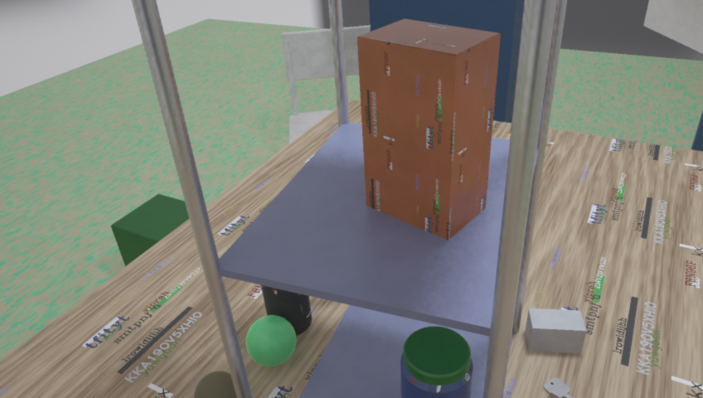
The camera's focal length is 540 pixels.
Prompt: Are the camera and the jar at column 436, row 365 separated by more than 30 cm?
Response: Yes

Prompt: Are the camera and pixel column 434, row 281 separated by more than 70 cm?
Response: No

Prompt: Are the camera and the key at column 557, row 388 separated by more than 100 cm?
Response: No

